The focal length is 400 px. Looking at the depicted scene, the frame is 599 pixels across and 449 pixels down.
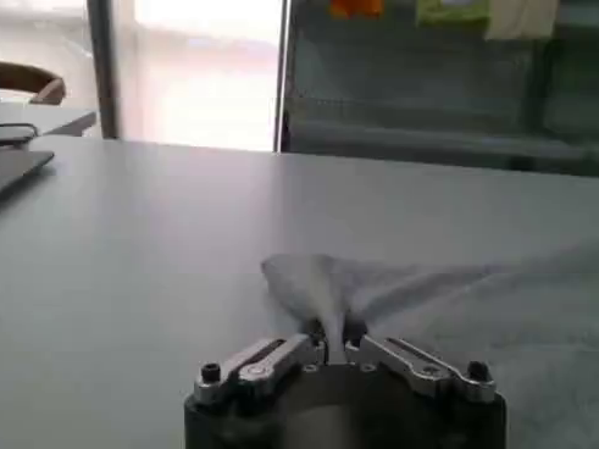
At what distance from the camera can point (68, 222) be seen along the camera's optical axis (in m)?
0.336

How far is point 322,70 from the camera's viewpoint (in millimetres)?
1407

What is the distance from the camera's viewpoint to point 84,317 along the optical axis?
23.2cm

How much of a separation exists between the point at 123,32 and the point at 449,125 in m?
1.252

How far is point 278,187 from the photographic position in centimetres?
46.3

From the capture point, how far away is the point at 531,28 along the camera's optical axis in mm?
1043

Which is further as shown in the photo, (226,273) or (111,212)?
(111,212)

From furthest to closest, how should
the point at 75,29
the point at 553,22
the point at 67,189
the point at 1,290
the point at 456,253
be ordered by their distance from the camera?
the point at 75,29
the point at 553,22
the point at 67,189
the point at 456,253
the point at 1,290

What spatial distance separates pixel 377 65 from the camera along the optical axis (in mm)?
1411

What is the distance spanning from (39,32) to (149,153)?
1448mm

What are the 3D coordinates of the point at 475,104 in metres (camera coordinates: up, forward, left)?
(0.449, 1.491, -0.657)

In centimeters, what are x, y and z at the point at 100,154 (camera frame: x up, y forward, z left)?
(8.8, 50.8, 24.9)

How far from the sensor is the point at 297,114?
1.214 m

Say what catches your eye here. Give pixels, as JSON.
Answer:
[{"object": "cloth", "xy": [488, 304]}]

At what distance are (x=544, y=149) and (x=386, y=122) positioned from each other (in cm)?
48.4

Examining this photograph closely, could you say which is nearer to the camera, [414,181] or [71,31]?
[414,181]

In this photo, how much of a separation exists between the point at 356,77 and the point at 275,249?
48.93 inches

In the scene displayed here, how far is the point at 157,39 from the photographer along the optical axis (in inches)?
61.22
